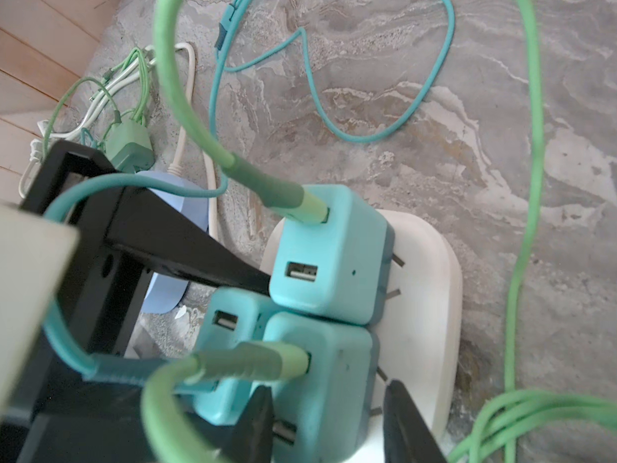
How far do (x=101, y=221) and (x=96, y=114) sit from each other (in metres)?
0.447

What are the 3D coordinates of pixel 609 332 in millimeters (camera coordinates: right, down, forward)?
(109, 34, 121)

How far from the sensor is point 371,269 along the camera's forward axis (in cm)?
11.6

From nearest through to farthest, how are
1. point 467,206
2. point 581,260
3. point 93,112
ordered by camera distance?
point 581,260
point 467,206
point 93,112

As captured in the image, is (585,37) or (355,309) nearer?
(355,309)

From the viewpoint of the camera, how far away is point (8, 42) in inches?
21.40

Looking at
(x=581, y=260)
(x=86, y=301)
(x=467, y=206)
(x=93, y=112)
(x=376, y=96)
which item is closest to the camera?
(x=86, y=301)

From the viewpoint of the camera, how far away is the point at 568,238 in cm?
13.4

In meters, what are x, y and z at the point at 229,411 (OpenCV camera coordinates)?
(-0.025, 0.053, 0.111)

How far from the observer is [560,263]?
0.437ft

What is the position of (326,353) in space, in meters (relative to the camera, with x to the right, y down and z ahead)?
(0.005, 0.032, 0.098)

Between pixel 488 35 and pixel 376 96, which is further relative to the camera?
pixel 376 96

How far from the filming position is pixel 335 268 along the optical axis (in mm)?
103

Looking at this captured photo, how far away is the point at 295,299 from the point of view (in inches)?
4.20

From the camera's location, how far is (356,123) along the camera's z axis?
210 millimetres

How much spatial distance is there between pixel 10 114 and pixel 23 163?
7.9cm

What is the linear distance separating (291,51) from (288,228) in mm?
206

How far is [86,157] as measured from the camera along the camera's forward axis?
4.55 inches

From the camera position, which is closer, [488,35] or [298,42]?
[488,35]

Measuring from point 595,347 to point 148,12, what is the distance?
1.939ft

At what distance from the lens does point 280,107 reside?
0.840 ft

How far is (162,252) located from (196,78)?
0.913ft

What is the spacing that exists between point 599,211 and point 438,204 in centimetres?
6.3
